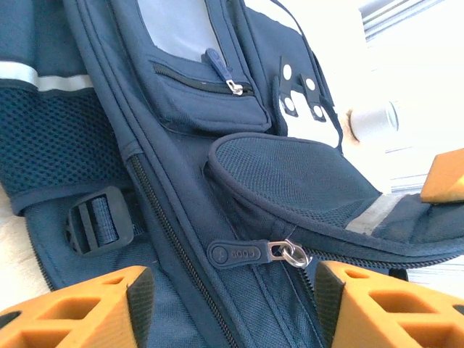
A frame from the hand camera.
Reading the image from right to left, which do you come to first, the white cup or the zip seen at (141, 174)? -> The white cup
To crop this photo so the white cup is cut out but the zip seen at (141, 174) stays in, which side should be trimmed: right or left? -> Right
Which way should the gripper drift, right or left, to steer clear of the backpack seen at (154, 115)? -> Right
